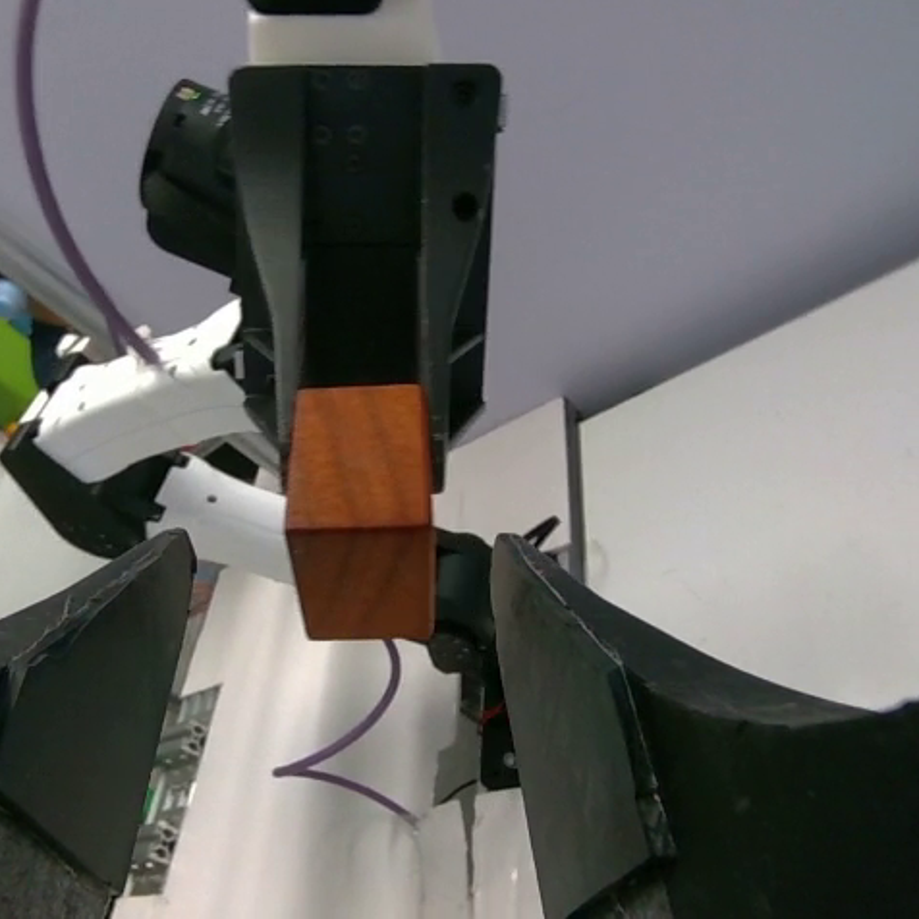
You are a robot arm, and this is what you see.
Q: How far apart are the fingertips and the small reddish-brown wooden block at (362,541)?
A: 0.004 m
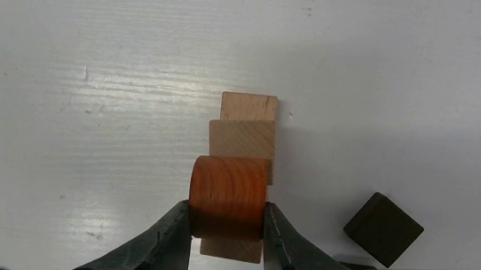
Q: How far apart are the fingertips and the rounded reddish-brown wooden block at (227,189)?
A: 0.012 m
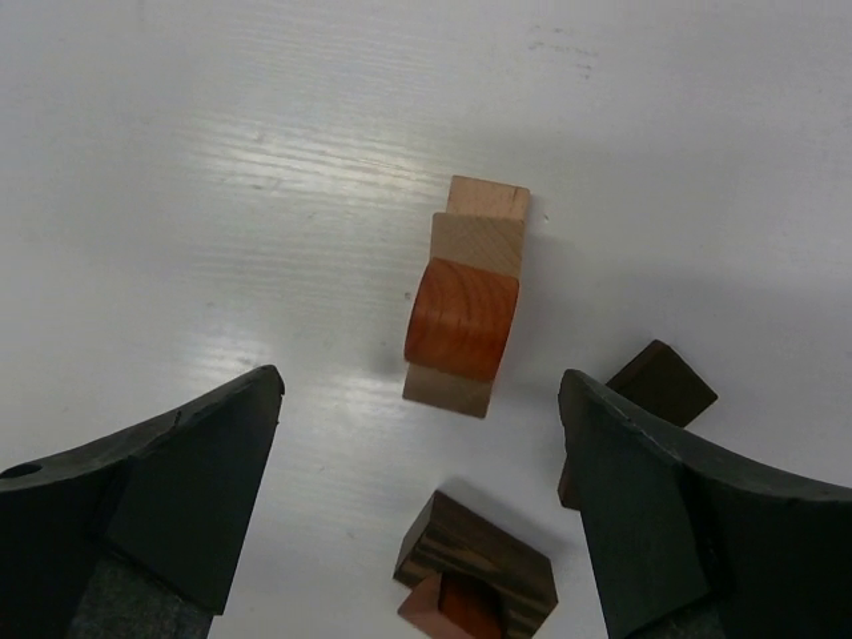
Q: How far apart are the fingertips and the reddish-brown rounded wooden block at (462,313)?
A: 0.026 m
